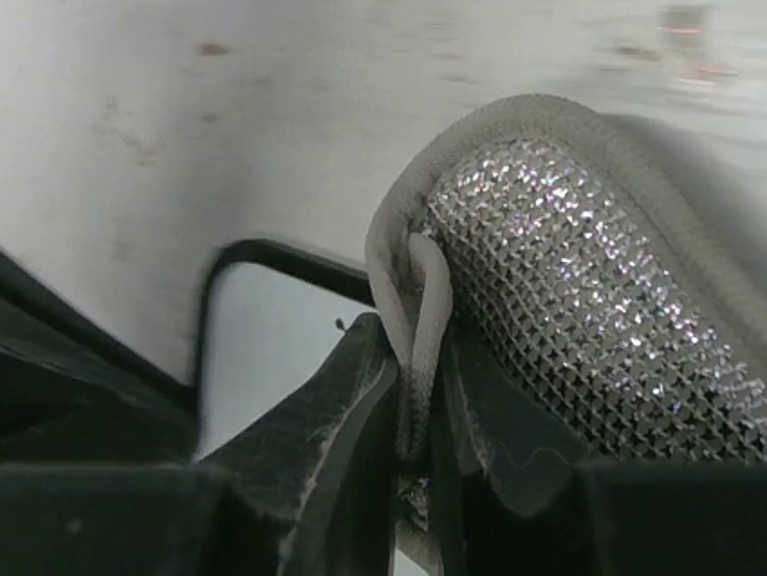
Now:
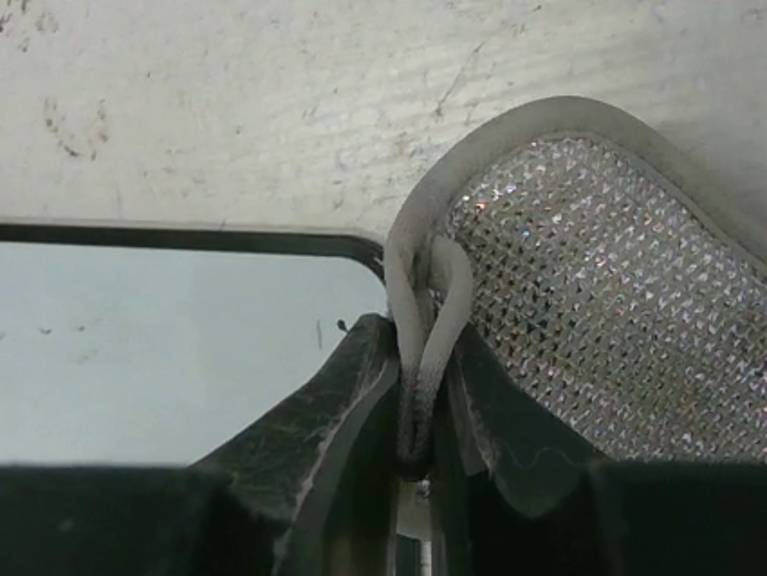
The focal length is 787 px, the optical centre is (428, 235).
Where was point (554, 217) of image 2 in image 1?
moved
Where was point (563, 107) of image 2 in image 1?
moved
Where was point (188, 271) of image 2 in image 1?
out of view
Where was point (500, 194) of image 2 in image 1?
moved
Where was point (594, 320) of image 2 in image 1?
moved
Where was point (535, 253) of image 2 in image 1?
moved
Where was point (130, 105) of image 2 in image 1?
out of view
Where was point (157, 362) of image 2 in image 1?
out of view
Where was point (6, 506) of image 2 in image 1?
on the gripper
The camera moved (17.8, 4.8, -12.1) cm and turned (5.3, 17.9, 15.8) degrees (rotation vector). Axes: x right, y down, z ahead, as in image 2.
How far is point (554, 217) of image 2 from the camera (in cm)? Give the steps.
Match in image 1: it moved, so can't triangulate
Depth by eye ≈ 15.9 cm
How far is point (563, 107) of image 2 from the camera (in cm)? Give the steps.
Match in image 1: it moved, so can't triangulate
Depth by eye ≈ 17.0 cm
